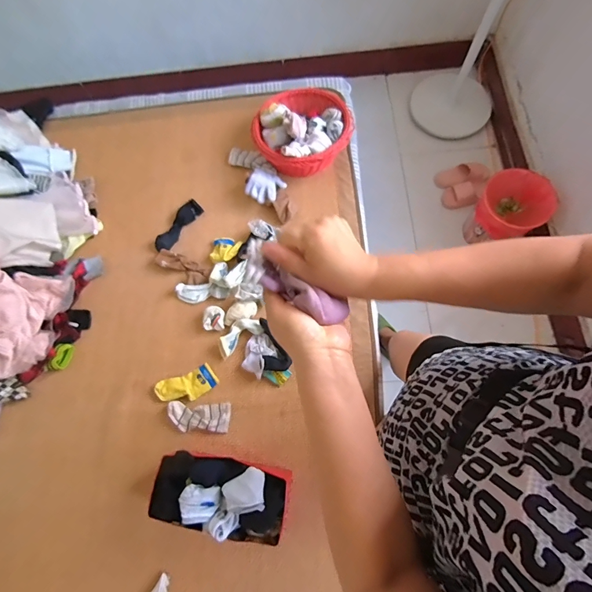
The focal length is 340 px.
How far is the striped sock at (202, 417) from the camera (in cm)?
83.8
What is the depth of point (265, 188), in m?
0.959
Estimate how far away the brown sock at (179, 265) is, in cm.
95.6
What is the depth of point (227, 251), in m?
0.956
